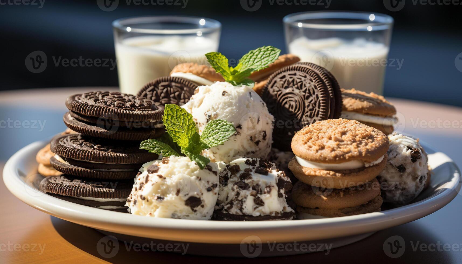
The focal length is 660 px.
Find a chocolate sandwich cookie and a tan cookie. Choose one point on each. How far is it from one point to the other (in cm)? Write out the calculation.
Chocolate sandwich cookie: pixel (98, 156), depth: about 30.2 cm
Tan cookie: pixel (336, 174), depth: about 28.9 cm
Offset in the image plane: about 10.8 cm
Depth offset = 30.2 - 28.9 = 1.3 cm
Distance = sqrt(offset in the image plane^2 + depth offset^2) = sqrt(10.8^2 + 1.3^2) = 10.9 cm
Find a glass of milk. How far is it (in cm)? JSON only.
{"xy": [343, 45], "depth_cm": 43.9}
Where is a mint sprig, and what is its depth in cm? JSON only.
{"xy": [187, 136], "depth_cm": 30.3}
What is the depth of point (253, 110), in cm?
32.7
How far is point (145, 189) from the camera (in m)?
0.29
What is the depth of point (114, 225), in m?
0.26
